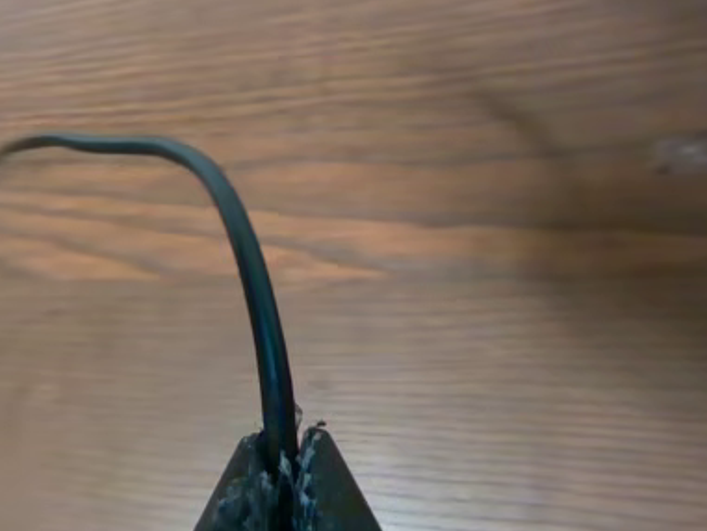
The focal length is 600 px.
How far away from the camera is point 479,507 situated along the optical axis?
0.222 m

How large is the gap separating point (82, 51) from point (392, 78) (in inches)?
6.72

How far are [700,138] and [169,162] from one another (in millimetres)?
217

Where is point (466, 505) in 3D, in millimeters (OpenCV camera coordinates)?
(40, 86, 223)

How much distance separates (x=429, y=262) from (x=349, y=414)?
6.8 centimetres

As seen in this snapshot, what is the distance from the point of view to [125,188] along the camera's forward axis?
0.927 feet

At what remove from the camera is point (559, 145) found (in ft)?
0.800

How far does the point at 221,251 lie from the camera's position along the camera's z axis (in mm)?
264

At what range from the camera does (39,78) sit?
1.016 feet

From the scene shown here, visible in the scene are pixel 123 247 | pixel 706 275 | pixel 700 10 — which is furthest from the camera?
pixel 123 247

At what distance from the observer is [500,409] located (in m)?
0.228

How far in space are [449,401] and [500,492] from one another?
35 millimetres

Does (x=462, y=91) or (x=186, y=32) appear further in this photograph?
(x=186, y=32)

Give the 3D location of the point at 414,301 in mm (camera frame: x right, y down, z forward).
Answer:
(23, 14, 242)

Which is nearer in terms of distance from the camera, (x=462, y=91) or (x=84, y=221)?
(x=462, y=91)

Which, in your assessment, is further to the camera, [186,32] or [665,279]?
[186,32]

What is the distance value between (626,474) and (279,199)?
0.166 metres

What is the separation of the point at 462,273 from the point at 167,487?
0.151 metres

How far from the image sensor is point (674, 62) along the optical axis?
0.242 metres

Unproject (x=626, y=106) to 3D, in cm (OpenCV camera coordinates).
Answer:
(10.1, -6.0, 24.2)

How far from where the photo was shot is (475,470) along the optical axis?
8.84 inches

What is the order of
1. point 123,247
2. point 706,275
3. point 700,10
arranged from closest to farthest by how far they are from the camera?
1. point 706,275
2. point 700,10
3. point 123,247

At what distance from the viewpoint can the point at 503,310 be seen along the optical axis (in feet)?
0.770
